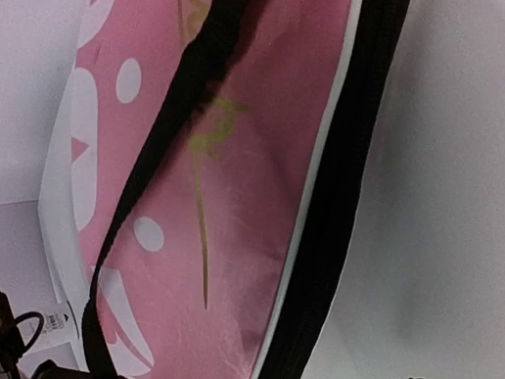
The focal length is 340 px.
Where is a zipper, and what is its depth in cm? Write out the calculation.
Position in the image: (326, 236)
Opposite edges: (304, 225), (349, 238)
Apparent size = √((349 - 304)² + (238 - 225)²) = 47 px
True size ≈ 1.7 cm
Depth = focal length × true size / apparent size = 340 × 1.7 / 47 = 12.3 cm
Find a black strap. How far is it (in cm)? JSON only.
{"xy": [206, 55], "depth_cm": 13.0}
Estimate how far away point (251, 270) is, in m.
0.138
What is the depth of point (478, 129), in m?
0.083
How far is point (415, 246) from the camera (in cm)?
10.1
